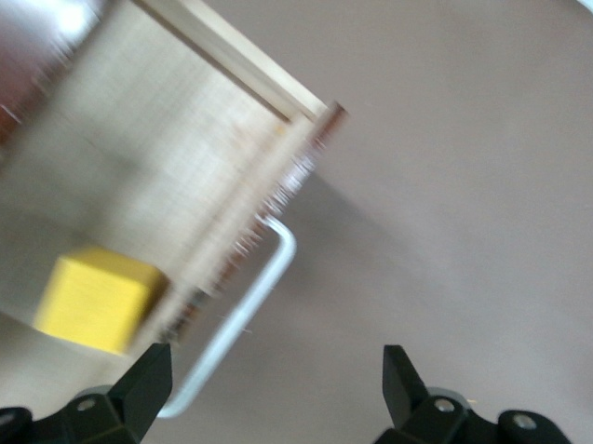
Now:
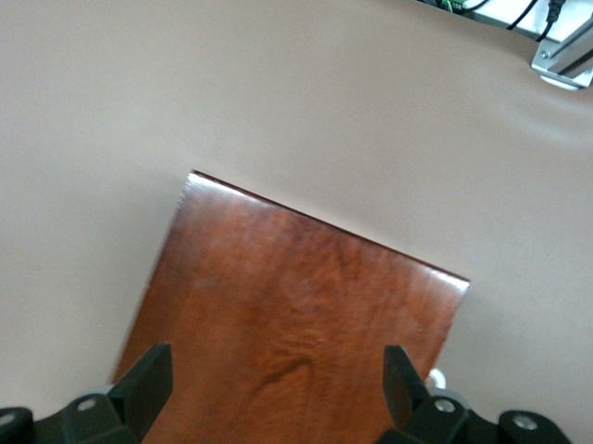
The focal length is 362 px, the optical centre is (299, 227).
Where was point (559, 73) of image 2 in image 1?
out of view
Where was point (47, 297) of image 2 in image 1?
out of view
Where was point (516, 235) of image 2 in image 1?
[340, 69]
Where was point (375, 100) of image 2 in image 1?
out of view
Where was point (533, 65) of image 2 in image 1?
out of view
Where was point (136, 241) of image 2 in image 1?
out of view
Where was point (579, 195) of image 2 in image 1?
[418, 45]
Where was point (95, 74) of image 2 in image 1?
out of view
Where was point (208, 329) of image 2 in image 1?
out of view
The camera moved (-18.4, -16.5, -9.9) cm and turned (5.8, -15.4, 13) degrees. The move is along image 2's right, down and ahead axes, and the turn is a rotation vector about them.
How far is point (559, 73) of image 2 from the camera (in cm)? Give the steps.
In image 1: out of view, so can't triangulate
Depth by eye: about 48.2 cm
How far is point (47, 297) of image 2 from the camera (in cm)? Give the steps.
In image 1: out of view, so can't triangulate
Depth by eye: about 55.7 cm
